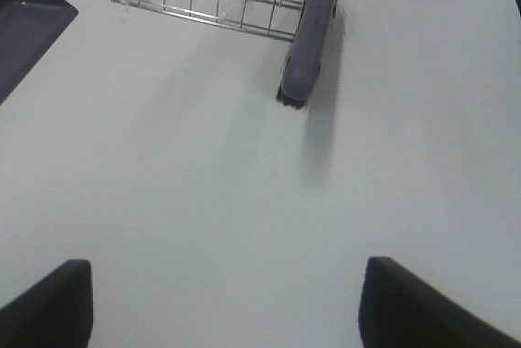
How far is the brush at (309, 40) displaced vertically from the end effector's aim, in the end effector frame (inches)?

up 1.3

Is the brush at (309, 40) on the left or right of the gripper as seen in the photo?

right

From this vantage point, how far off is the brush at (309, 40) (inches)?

16.9

